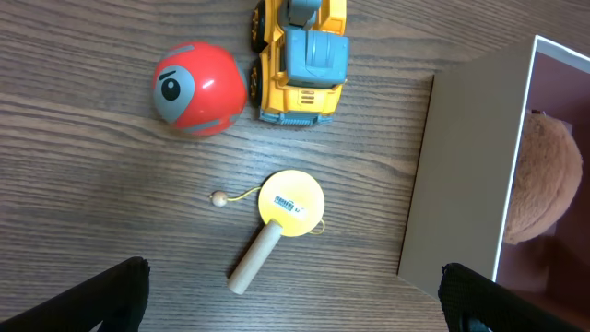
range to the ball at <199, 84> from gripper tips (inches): 4.7
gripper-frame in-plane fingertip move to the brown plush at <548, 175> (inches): right 6.8, then down 0.9
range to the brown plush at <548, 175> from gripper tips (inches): 8.2
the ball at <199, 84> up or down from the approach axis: up
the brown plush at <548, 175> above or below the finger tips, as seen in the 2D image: above
